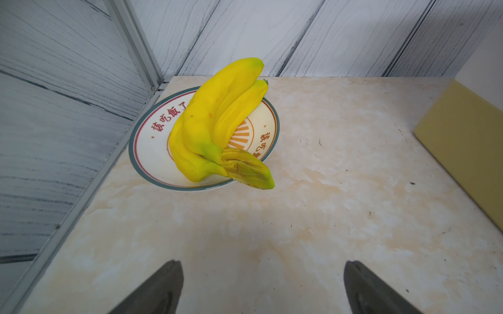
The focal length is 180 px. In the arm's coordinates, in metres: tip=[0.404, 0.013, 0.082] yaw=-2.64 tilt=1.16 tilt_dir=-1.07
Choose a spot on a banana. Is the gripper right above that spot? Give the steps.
Banana: pixel (245, 104)
Going straight down, the gripper lands at: (258, 287)
Offset right in the picture: about -0.016 m
Offset up in the picture: about 0.195 m
Picture right, in the arm's axes = (cos(yaw), sin(yaw)) = (cos(-2.64), sin(-2.64)) = (-0.877, -0.481)
Picture up, in the arm's axes = (-sin(yaw), cos(yaw)) = (0.481, -0.877)
Move = offset right * picture right + offset up * picture up = -0.016 * (-0.877, -0.481) + 0.195 * (0.481, -0.877) = (0.108, -0.163) m
Target = tip + move = (0.404, 0.013) + (0.108, -0.163) = (0.512, -0.150) m
Length of the move = sqrt(0.108^2 + (-0.163)^2) = 0.196 m
Lined up (within 0.02 m)? 0.196 >= 0.02, so no
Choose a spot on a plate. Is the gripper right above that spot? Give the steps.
Plate: pixel (254, 138)
Going straight down, the gripper lands at: (258, 287)
Offset right in the picture: about -0.004 m
Offset up in the picture: about 0.164 m
Picture right, in the arm's axes = (cos(yaw), sin(yaw)) = (cos(-2.64), sin(-2.64)) = (-0.877, -0.481)
Picture up, in the arm's axes = (-sin(yaw), cos(yaw)) = (0.481, -0.877)
Move = offset right * picture right + offset up * picture up = -0.004 * (-0.877, -0.481) + 0.164 * (0.481, -0.877) = (0.082, -0.142) m
Target = tip + move = (0.404, 0.013) + (0.082, -0.142) = (0.486, -0.129) m
Length of the move = sqrt(0.082^2 + (-0.142)^2) = 0.164 m
Lined up (within 0.02 m)? 0.164 >= 0.02, so no
